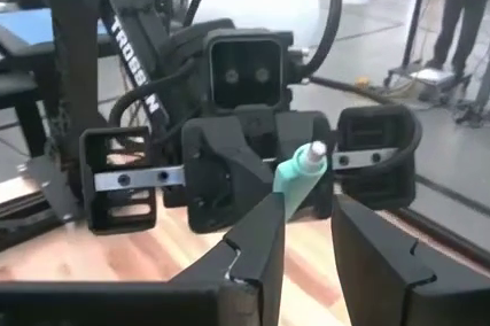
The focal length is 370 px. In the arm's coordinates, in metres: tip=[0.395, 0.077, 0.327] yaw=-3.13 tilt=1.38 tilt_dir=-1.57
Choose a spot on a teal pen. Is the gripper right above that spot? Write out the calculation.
Teal pen: pixel (298, 173)
Spot straight below the gripper: (309, 206)
Gap right in the image ≈ -0.004 m
Gap up in the image ≈ 0.003 m
Image right, in the arm's axes = (cos(yaw), sin(yaw)) = (cos(-3.13), sin(-3.13)) = (-1.000, -0.012)
Image up, in the arm's axes = (-sin(yaw), cos(yaw)) = (0.012, -1.000)
Move = gap right × image right + gap up × image up = -0.004 × (-1.000, -0.012) + 0.003 × (0.012, -1.000) = (0.004, -0.003) m
New position = tip + move = (0.395, 0.077) + (0.004, -0.003) = (0.399, 0.074) m
Distance to move = √(0.004² + (-0.003)²) = 0.005 m
Lined up (within 0.02 m)? 0.005 < 0.02, so yes
